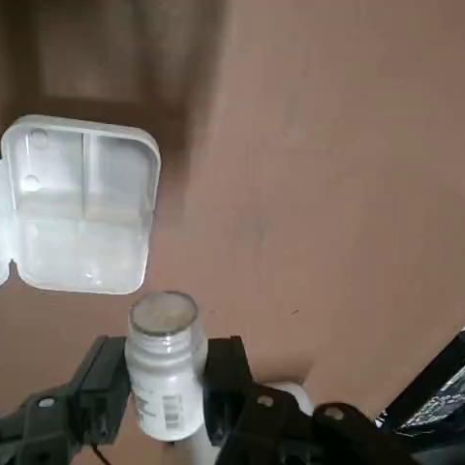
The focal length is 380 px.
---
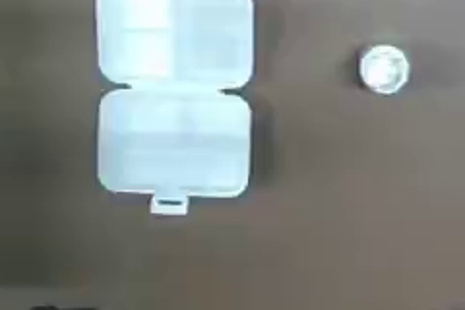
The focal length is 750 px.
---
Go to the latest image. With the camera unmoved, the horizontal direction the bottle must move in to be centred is left.
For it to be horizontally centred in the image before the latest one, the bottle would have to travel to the right.
